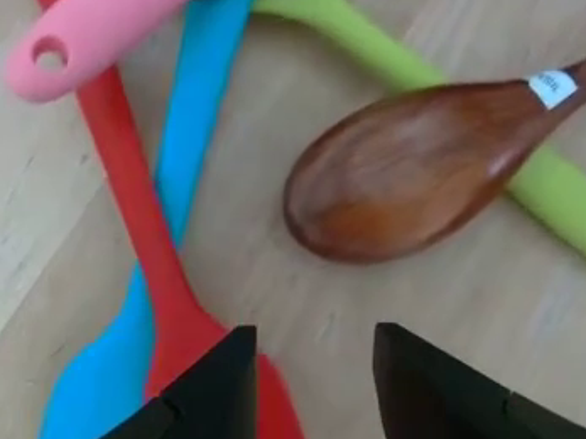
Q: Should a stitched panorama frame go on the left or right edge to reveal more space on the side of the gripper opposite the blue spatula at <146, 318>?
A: Right.
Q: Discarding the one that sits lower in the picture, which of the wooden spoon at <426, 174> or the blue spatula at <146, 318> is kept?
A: The wooden spoon.
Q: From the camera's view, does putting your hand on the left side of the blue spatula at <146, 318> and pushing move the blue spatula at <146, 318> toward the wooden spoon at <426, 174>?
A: Yes.
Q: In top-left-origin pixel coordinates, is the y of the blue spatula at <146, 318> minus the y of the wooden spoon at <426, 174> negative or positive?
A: Positive.
